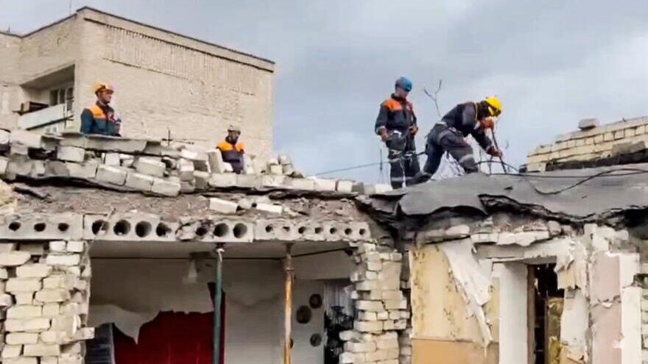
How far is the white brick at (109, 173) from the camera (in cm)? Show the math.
Endpoints: (96, 171), (125, 178)
Physical span: about 25.2 cm
Apparent span = sqrt((125 - 96)^2 + (178 - 171)^2) = 30 px
Focal length: about 790 px
Distance from the camera = focal length * physical span / apparent span = 790 * 25.2 / 30 = 663.6 cm
